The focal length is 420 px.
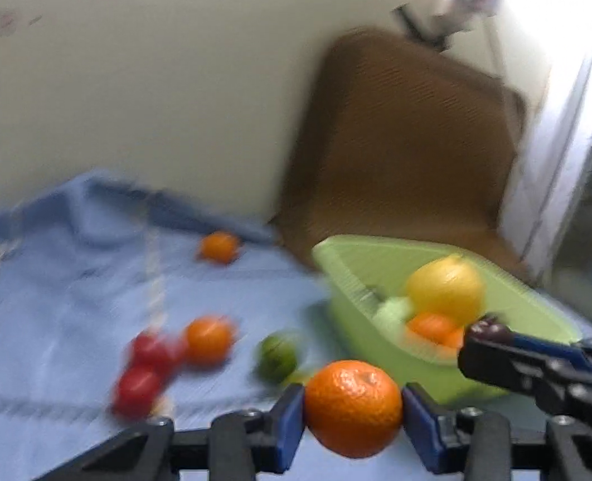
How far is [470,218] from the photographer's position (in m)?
0.595

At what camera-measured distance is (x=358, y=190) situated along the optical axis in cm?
50.0

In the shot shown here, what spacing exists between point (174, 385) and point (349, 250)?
185 millimetres

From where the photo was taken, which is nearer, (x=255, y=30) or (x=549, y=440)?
(x=549, y=440)

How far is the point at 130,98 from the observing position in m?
0.381

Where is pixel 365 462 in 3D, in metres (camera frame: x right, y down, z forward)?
(0.033, 0.113, 0.188)

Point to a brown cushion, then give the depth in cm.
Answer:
(405, 136), 48.6 cm

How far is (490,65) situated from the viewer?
1.688ft

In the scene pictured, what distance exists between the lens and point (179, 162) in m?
0.430

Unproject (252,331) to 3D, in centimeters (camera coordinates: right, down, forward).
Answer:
(-3.1, 6.3, 28.7)

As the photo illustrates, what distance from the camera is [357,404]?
117 millimetres

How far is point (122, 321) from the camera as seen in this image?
0.863 ft

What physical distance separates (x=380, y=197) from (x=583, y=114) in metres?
0.394

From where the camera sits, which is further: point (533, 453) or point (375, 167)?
point (375, 167)

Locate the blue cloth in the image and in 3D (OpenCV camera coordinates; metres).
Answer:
[43,304], at (-0.185, 0.038, 0.259)

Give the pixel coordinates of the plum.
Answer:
(488,329)

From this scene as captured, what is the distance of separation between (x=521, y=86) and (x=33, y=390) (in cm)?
69.1

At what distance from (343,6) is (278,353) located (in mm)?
380

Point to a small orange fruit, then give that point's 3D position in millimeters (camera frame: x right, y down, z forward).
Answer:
[218,246], at (-72, 5, 384)

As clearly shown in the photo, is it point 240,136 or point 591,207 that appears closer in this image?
point 240,136

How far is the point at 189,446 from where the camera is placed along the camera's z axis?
8.6 cm
